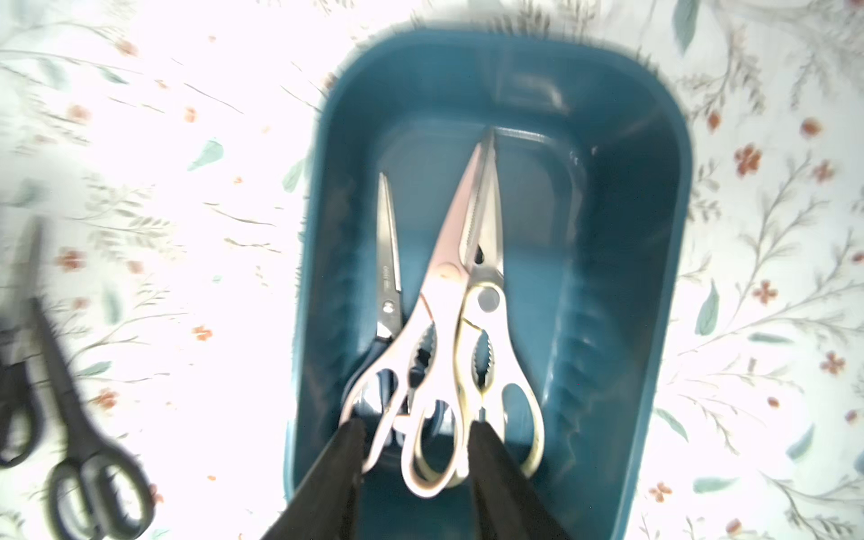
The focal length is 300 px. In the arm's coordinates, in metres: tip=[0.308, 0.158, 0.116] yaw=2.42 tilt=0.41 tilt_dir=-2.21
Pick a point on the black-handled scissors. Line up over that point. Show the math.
Black-handled scissors: pixel (91, 462)
Where the gripper would land: (425, 341)
Gap right in the picture ≈ -0.246 m
Gap up in the picture ≈ -0.096 m
Picture right, in the arm's axes = (cos(yaw), sin(yaw)) = (cos(2.42), sin(2.42)) = (-0.751, 0.661)
Picture up, in the arm's axes = (-sin(yaw), cos(yaw)) = (-0.661, -0.751)
Move = gap right × picture right + gap up × picture up = -0.246 × (-0.751, 0.661) + (-0.096) × (-0.661, -0.751) = (0.248, -0.091) m
Goal = tip + move = (0.308, 0.158) + (0.248, -0.091) = (0.556, 0.067) m
Distance to move = √(0.248² + (-0.091)²) = 0.264 m
Lined up before moving (within 0.02 m)? 0.264 ≥ 0.02, so no
